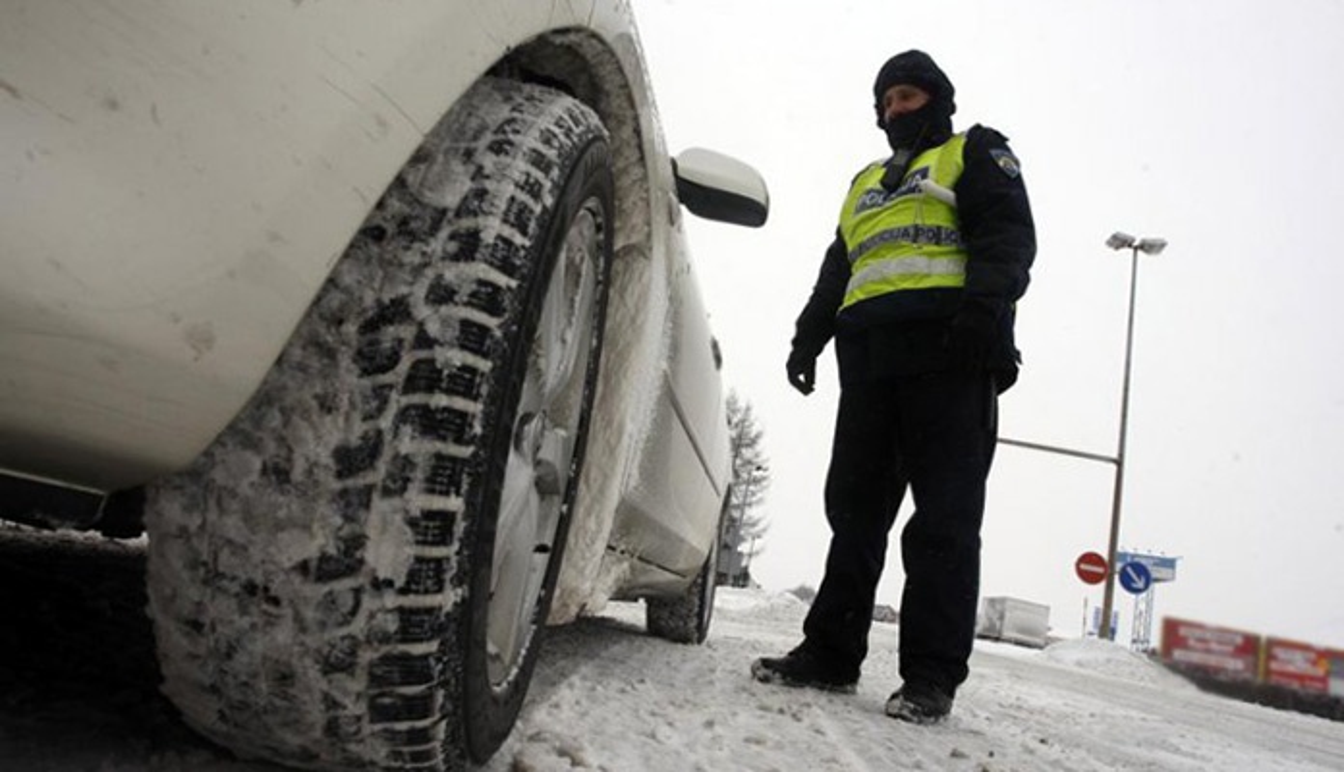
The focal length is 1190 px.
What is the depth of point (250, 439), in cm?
158.0
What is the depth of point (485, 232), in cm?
166.5
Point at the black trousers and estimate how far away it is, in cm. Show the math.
Location: (935, 535)
Opposite edges: (900, 674), (924, 377)
Size in the image = √((924 - 900)² + (674 - 377)²) = 298 px
Real size ≈ 80.1 cm
Distance = focal length · real size / size in the image = 1190 · 80.1 / 298 = 319.9 cm
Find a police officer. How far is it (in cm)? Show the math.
Location: (914, 386)
Opposite edges: (891, 711), (943, 74)
Size in the image = √((943 - 891)² + (711 - 74)²) = 639 px
Real size ≈ 175.5 cm
Distance = focal length · real size / size in the image = 1190 · 175.5 / 639 = 326.8 cm
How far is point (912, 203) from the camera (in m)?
3.337
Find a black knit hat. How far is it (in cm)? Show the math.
Location: (914, 76)
Opposite edges: (877, 76), (954, 89)
Size in the image = √((954 - 877)² + (89 - 76)²) = 78 px
Real size ≈ 23.2 cm
Distance = focal length · real size / size in the image = 1190 · 23.2 / 78 = 353.9 cm
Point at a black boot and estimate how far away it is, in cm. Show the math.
Location: (804, 672)
Opposite edges: (752, 664), (858, 680)
Size in the image = √((858 - 752)² + (680 - 664)²) = 107 px
Real size ≈ 30.3 cm
Distance = focal length · real size / size in the image = 1190 · 30.3 / 107 = 337.0 cm
